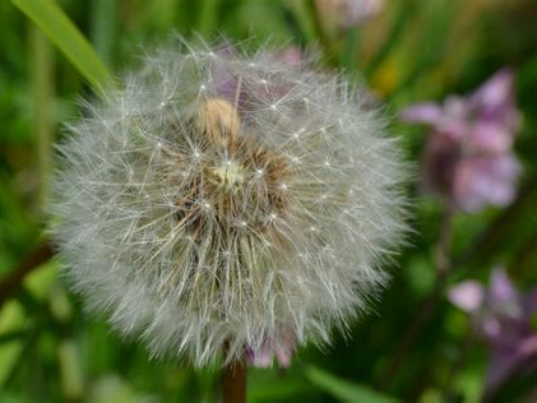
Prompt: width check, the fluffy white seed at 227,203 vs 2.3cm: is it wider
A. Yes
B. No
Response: A

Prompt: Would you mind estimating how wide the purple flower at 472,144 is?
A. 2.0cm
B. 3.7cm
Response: A

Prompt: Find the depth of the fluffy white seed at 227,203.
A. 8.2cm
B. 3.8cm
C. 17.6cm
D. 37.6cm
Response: C

